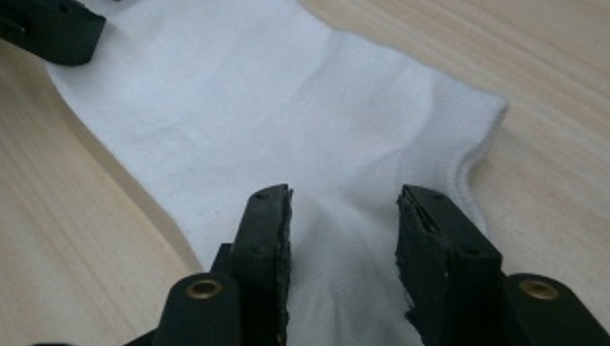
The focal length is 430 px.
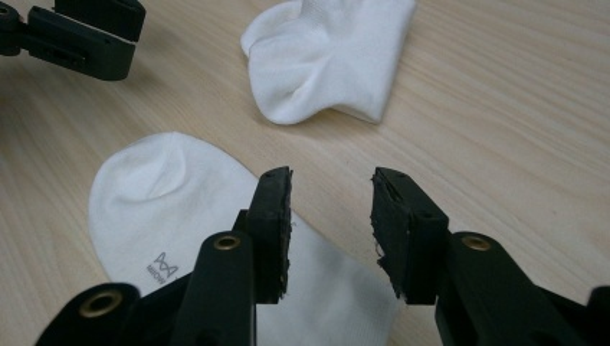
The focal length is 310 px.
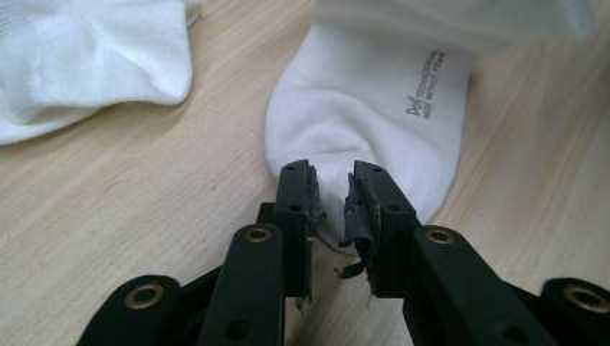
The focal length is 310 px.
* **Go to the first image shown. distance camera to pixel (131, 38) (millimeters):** 154
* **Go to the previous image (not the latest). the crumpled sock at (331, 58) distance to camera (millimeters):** 174
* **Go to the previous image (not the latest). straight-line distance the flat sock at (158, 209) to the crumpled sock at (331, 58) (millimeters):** 121
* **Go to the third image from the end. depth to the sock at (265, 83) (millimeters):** 136
